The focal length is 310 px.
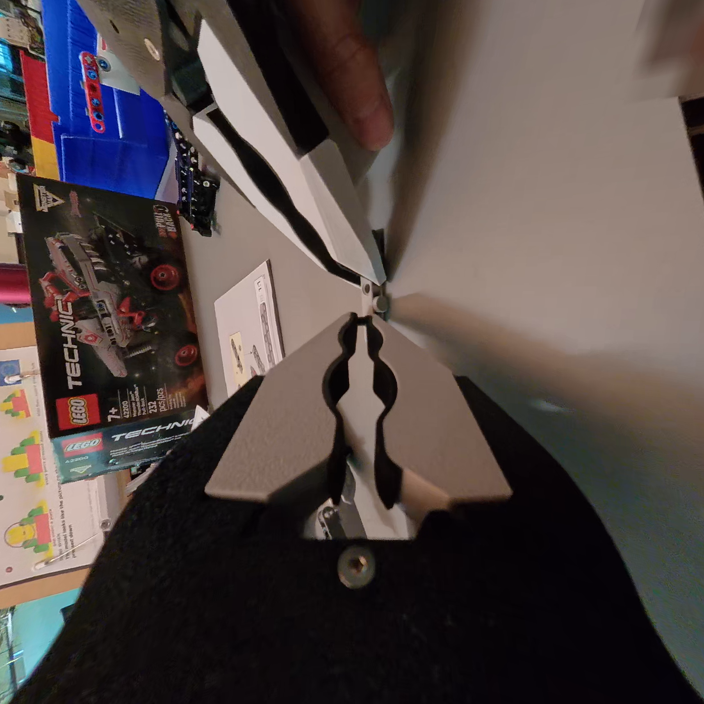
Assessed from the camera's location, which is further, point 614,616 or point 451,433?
point 451,433

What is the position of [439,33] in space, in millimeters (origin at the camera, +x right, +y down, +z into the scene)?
(35, -125, 122)

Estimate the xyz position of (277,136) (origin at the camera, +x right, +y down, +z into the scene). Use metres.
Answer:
(-0.024, -0.071, 0.104)

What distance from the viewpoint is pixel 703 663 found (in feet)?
0.273

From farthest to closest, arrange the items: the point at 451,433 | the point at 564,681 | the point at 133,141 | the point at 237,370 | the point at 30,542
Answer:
the point at 30,542 → the point at 133,141 → the point at 237,370 → the point at 451,433 → the point at 564,681

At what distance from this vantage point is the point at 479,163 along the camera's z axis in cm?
11.6

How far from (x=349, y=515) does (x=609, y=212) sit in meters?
0.168

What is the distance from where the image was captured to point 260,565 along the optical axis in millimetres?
51

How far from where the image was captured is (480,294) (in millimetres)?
121

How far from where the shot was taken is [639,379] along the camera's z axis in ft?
0.289

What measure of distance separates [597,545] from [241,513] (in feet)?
0.216

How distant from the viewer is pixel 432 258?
0.135 meters

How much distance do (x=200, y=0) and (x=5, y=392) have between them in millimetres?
523

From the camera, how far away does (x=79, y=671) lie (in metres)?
0.042

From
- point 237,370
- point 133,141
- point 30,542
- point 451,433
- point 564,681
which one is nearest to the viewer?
point 564,681

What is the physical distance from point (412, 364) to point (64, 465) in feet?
1.330

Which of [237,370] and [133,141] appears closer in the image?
[237,370]

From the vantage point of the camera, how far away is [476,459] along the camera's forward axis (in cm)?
7.1

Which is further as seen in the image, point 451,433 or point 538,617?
point 451,433

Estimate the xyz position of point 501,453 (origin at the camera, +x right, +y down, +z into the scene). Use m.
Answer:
(0.035, 0.024, 0.072)

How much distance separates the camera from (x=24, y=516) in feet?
1.303

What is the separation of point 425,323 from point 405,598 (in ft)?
0.360

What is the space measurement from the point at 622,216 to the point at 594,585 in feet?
0.304
